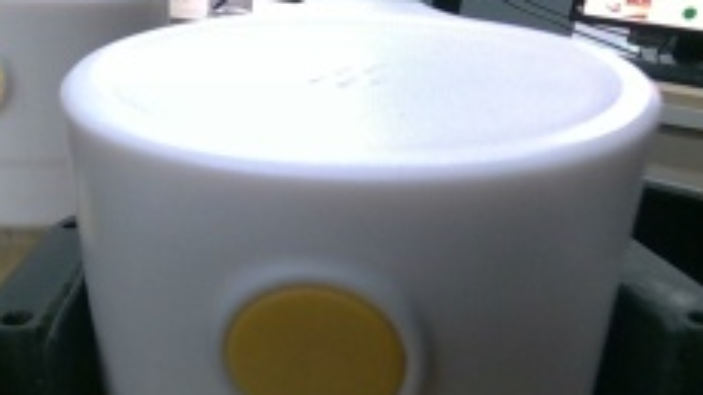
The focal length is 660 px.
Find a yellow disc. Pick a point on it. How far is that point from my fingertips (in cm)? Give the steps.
Where the fingertips would meet: pixel (321, 246), depth ≈ 11.2 cm
Yellow disc: pixel (311, 341), depth ≈ 5.6 cm
Forward = object depth - fingertip depth = 5.6 - 11.2 = -5.6 cm
Right of the fingertips ≈ -0.5 cm
Down from the fingertips ≈ 0.5 cm
Total distance = √(forward² + right² + down²) = √((-5.6)² + (-0.5)² + 0.5²) = 5.6 cm
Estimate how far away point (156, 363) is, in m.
0.065
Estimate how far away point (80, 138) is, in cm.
6.1
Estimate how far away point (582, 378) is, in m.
0.069
